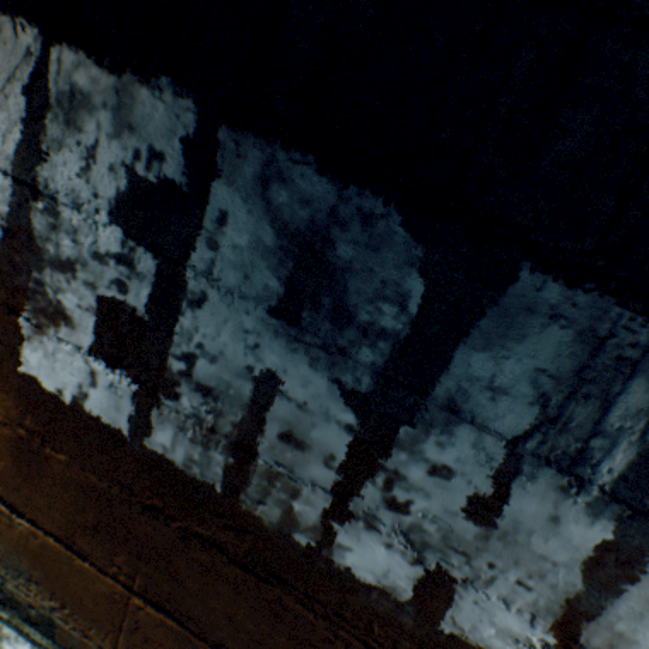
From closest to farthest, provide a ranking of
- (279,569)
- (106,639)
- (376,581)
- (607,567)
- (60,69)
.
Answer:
1. (607,567)
2. (60,69)
3. (376,581)
4. (279,569)
5. (106,639)

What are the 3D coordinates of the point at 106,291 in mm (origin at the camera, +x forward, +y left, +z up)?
(1255, 470, 79)

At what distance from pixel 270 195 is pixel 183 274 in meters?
0.27

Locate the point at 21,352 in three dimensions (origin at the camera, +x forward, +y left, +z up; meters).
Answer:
(1.45, 0.74, -0.06)

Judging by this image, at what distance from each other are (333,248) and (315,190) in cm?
11

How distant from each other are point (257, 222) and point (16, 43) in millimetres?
614

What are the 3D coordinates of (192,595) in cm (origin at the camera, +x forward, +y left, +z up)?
(151, 33, -69)

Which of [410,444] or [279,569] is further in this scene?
[279,569]

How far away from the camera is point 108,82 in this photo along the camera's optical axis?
106 cm

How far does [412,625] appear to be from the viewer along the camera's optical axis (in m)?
1.23

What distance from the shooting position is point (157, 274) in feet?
3.86

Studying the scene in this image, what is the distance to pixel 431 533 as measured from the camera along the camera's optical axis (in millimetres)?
1120

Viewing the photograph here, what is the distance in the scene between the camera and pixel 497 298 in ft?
2.92

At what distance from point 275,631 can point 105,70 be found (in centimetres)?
132

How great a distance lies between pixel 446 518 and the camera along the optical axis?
3.58 feet

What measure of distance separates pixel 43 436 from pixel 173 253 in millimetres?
717

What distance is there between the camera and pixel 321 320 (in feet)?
3.44

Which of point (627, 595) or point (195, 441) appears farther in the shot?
point (195, 441)

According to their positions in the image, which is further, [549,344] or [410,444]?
[410,444]

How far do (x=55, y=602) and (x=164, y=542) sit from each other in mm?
575

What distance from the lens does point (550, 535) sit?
3.30ft

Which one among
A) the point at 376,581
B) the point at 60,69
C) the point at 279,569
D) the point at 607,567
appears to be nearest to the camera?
the point at 607,567

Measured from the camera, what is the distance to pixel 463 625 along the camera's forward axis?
117 centimetres
